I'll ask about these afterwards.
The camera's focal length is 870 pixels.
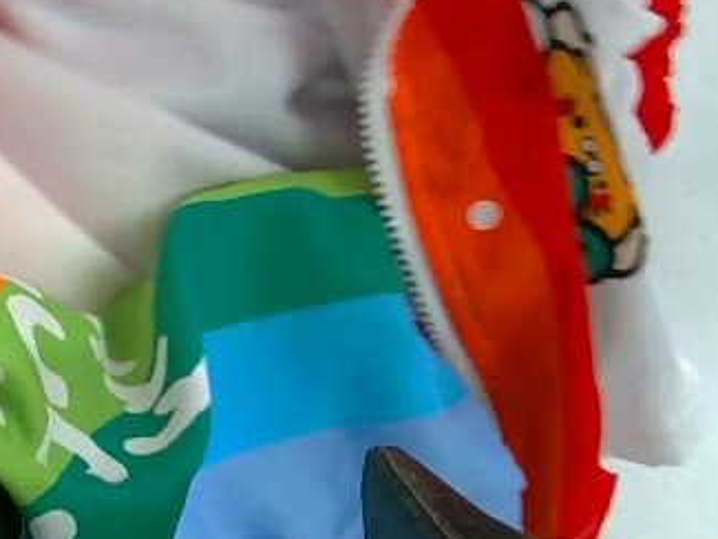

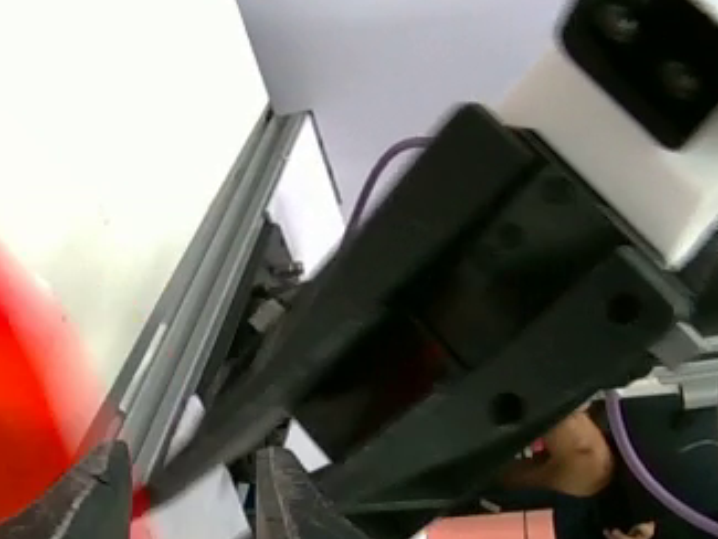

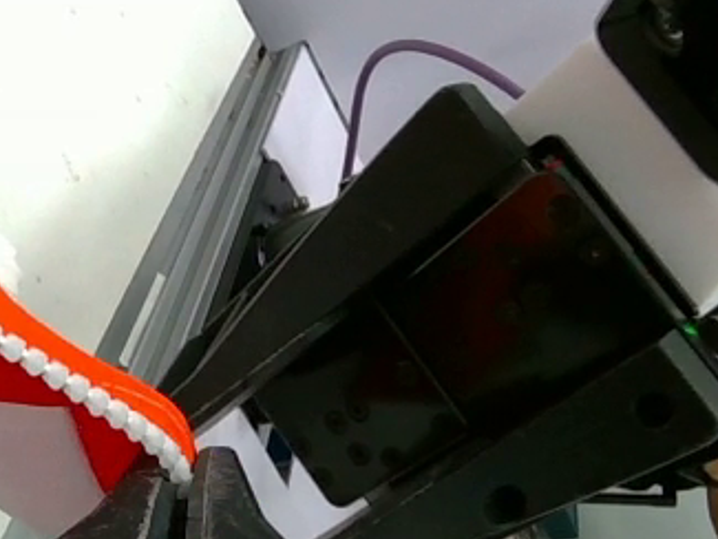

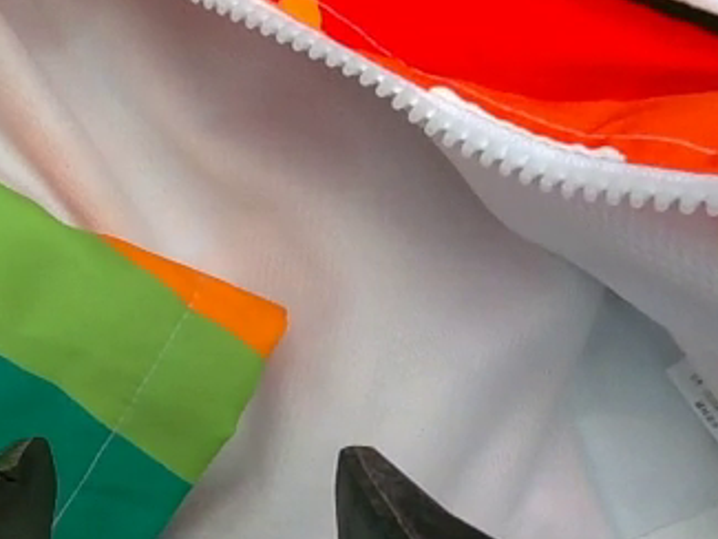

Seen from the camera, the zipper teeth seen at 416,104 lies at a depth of 15.0 cm.
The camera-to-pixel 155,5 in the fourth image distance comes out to 21.1 cm.
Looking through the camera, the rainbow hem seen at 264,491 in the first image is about 23.5 cm away.
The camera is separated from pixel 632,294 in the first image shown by 31.3 cm.
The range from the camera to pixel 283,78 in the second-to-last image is 69.6 cm.
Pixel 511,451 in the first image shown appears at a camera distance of 28.0 cm.
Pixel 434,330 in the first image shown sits 25.9 cm from the camera.
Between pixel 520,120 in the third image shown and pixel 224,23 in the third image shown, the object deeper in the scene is pixel 224,23 in the third image shown.
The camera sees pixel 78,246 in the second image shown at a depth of 36.4 cm.
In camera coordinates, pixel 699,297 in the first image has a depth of 46.2 cm.
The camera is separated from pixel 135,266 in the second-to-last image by 41.6 cm.
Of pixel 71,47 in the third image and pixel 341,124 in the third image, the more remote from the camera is pixel 341,124 in the third image.
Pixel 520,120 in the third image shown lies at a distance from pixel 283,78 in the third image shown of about 52.7 cm.
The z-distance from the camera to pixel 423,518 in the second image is 23.4 cm.
